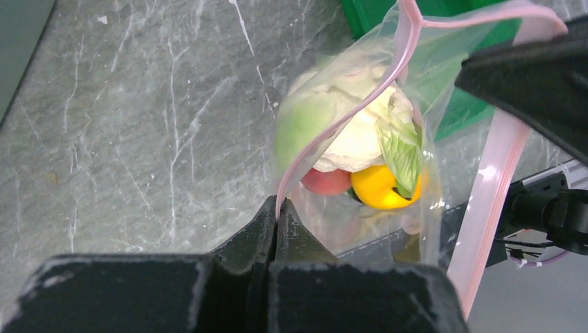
The distance between the lens and the spot at pixel (351, 26) is 45.5 cm.
The camera sees the spot at pixel (540, 169) at a depth of 54.1 cm.
The depth of the spot at pixel (184, 121) is 42.9 cm.
The spot at pixel (157, 35) lies at roughly 41.6 cm from the camera.
A string stretched from the spot at pixel (184, 121) to the spot at pixel (187, 149) would measure 4.0 cm.
